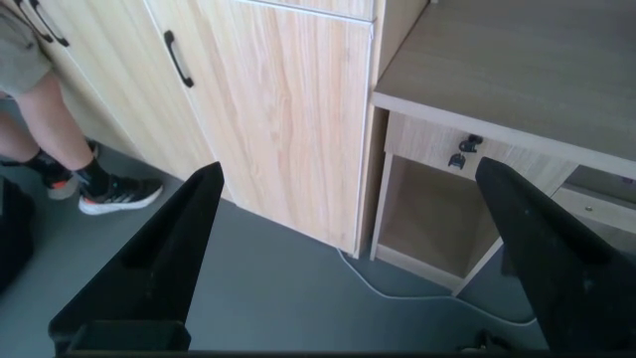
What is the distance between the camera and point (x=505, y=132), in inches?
16.9 inches.
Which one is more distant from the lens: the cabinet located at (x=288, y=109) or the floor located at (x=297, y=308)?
The floor.
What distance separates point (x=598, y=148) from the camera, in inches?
15.5 inches.
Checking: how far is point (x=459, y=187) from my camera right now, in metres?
1.008 metres.
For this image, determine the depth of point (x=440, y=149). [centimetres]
50.8 centimetres.
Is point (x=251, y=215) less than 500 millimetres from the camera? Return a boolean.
False
